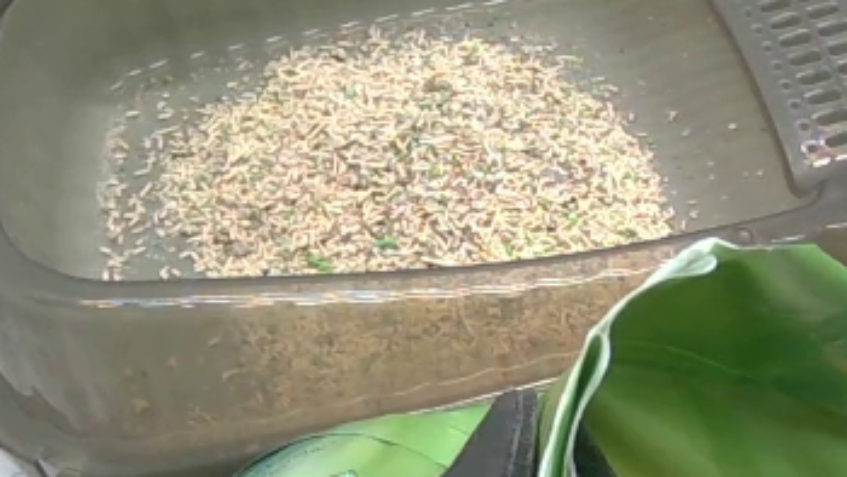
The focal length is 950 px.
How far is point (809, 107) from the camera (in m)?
0.343
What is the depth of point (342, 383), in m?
0.271
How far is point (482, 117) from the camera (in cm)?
40.7
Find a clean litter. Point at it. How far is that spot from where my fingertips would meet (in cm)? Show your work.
Where the fingertips would meet: at (540, 422), depth ~ 14.9 cm
Clean litter: at (388, 153), depth ~ 39.6 cm
Forward = object depth - fingertip depth = 39.6 - 14.9 = 24.7 cm
Right of the fingertips ~ -6.6 cm
Down from the fingertips ~ -8.2 cm
Straight-line distance = sqrt(forward**2 + right**2 + down**2) = sqrt(24.7**2 + (-6.6)**2 + (-8.2)**2) = 26.8 cm
